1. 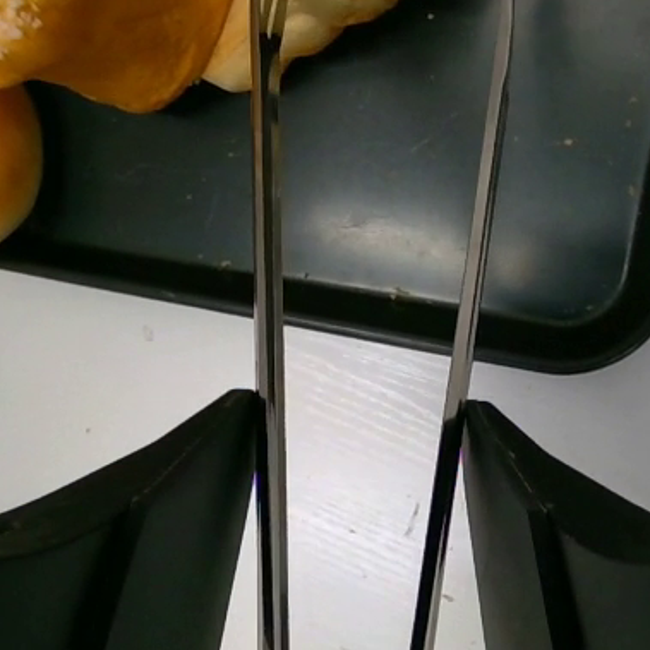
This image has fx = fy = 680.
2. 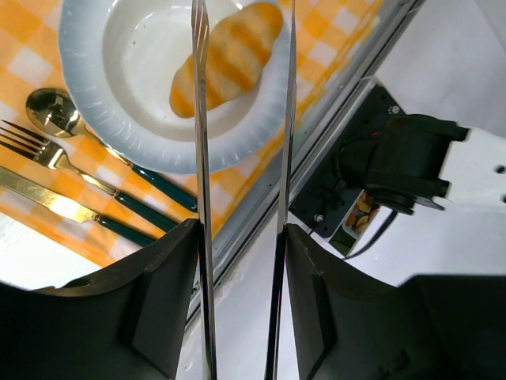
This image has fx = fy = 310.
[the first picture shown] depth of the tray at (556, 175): 25.5 cm
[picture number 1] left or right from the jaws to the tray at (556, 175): Right
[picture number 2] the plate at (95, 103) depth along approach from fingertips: 14.2 cm
